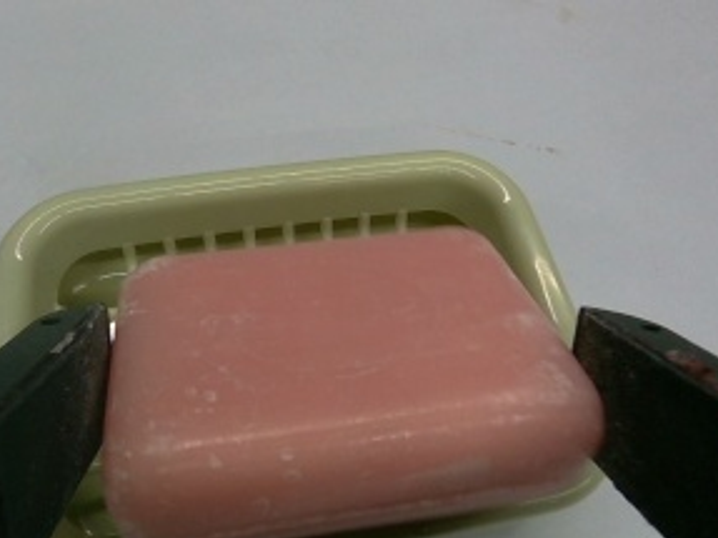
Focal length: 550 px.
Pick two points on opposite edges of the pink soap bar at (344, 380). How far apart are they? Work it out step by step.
True size ~ 4.5 cm
Endpoints: (329, 244), (361, 527)
Size in pixels = sqrt((361 - 329)**2 + (527 - 244)**2) = 285 px
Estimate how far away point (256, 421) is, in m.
0.068
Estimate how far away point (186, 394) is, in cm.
7.2
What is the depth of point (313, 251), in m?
0.093
